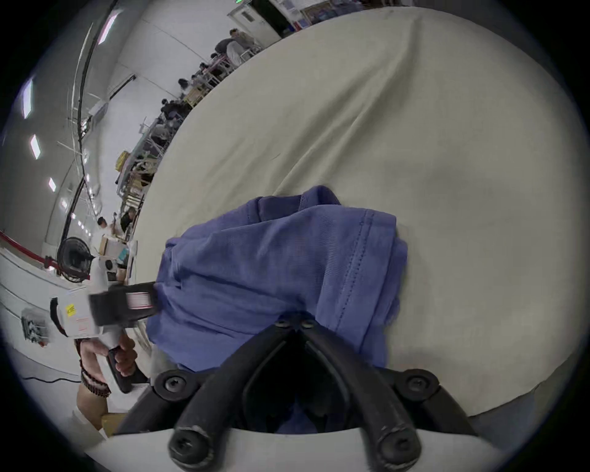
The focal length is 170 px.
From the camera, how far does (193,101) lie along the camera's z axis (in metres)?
3.470

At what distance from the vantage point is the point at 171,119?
12.748 feet

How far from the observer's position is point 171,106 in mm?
3486
